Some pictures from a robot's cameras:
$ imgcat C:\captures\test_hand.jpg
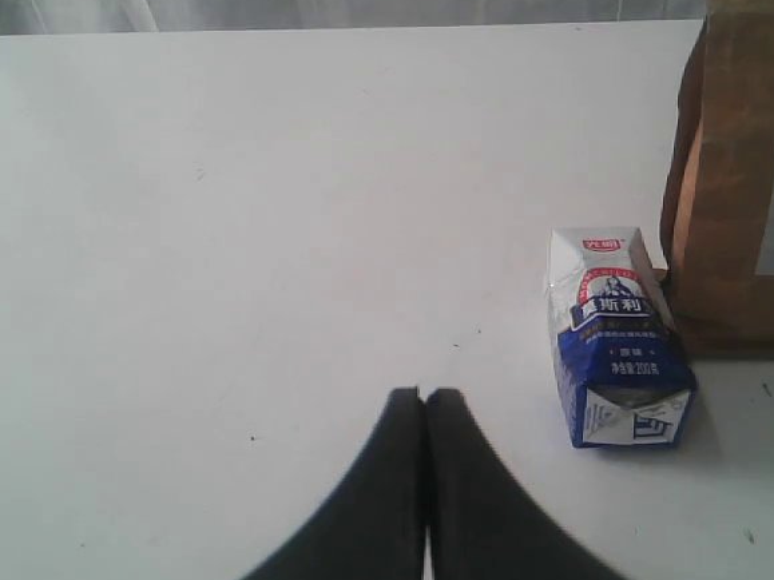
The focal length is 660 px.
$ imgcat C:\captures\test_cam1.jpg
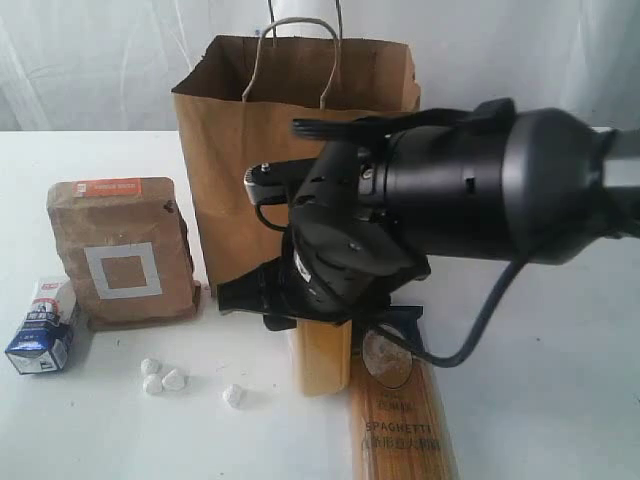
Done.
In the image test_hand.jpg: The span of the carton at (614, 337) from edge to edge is 0.05 meters.
